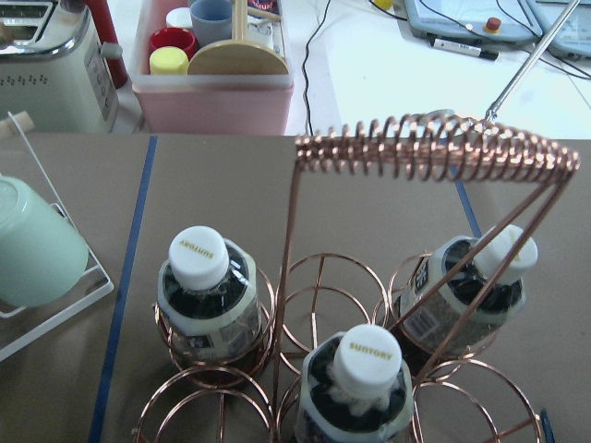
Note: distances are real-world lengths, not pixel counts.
> The spot at (310, 43) and the spot at (163, 358): distance? Roughly is fine. Use a full sentence.
Measured in 3D, the distance from the spot at (310, 43) to the spot at (163, 358) is 28 in.
> What's the additional depth of the spot at (310, 43) compared with the spot at (526, 312)? Roughly is fine. Use a full sentence.
Along the optical axis, the spot at (310, 43) is offset behind the spot at (526, 312) by 17 in.
> camera to the spot at (502, 184) distance pls
Roughly is fine. Use a full sentence.
The estimated depth of the spot at (502, 184) from the camera is 22 in.
> Less than 50 in from the camera: is that where the spot at (115, 152) is? Answer yes or no.
Yes.
